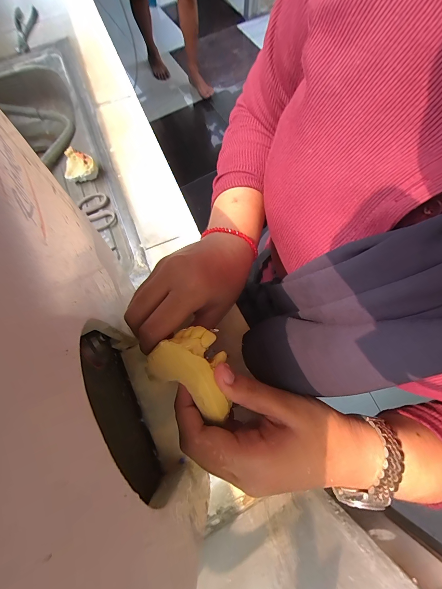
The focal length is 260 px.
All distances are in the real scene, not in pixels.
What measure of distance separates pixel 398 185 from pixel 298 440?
0.16m

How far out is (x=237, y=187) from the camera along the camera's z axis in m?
0.26

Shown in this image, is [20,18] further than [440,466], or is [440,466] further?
[20,18]

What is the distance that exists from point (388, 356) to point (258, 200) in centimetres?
17.8

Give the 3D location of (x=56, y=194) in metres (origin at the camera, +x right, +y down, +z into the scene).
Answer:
(-0.133, -0.082, 0.212)

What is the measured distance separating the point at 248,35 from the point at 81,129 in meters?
1.97

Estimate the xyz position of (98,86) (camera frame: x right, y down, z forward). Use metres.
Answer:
(-0.279, -0.474, 0.595)

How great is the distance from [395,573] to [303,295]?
6.87 inches

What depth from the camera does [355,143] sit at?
169 mm

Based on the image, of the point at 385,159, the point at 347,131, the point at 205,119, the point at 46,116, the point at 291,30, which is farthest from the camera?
the point at 205,119

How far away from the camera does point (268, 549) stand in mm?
232

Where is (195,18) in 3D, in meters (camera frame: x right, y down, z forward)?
(-0.137, -1.487, 1.403)

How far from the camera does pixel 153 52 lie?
1759mm

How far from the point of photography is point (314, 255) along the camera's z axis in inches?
7.94

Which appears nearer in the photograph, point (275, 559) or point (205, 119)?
point (275, 559)

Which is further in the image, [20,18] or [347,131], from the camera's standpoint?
[20,18]

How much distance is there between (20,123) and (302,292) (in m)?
0.88

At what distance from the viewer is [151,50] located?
5.677 feet

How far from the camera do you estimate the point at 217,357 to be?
17.0cm

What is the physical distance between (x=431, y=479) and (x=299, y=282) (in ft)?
0.51

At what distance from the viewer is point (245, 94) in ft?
0.97

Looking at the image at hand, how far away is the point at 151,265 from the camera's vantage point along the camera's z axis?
0.45 meters

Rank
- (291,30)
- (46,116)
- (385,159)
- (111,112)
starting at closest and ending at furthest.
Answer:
1. (385,159)
2. (291,30)
3. (111,112)
4. (46,116)
